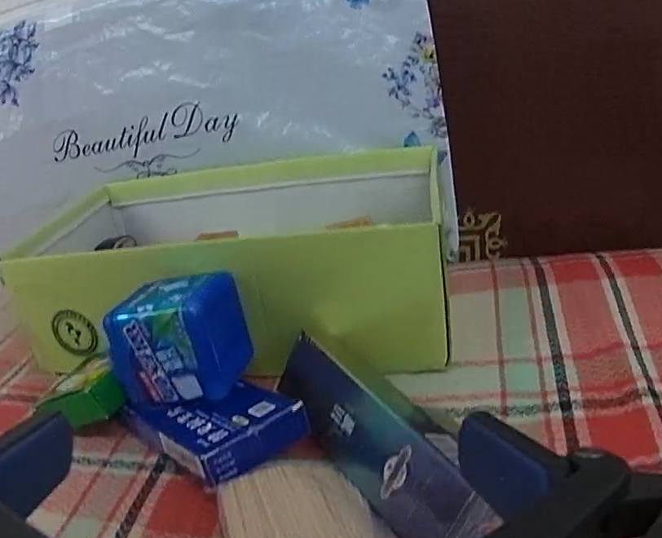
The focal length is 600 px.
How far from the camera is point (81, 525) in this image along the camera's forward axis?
0.251 m

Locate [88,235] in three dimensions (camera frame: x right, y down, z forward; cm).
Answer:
(-19.2, -2.7, 45.5)

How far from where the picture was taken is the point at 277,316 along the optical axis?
1.082 ft

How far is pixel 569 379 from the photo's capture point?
309 millimetres

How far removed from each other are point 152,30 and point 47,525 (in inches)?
14.15

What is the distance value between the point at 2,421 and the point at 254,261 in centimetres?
19.5

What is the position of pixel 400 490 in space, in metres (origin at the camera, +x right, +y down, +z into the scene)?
(0.029, 0.087, 0.229)

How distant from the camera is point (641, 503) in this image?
7.9 cm

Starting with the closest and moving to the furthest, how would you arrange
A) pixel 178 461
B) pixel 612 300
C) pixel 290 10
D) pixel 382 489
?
1. pixel 382 489
2. pixel 178 461
3. pixel 612 300
4. pixel 290 10

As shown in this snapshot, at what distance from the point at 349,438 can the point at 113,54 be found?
13.95 inches

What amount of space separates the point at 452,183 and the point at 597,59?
0.146m

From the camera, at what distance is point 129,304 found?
29.4 cm

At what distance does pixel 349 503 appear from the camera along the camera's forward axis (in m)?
0.233

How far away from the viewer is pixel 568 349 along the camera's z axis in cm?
33.1

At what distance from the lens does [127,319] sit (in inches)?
11.13

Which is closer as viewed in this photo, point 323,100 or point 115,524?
point 115,524

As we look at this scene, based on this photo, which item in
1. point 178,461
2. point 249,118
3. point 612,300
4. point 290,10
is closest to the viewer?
point 178,461

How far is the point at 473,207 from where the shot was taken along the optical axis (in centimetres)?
45.4

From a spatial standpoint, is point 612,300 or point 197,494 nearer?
point 197,494

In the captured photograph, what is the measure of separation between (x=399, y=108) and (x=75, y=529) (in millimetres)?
346

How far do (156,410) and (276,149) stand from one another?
0.769 ft

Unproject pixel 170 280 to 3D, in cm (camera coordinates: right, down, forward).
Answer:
(-8.6, 0.6, 32.0)

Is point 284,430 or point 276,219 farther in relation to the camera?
point 276,219
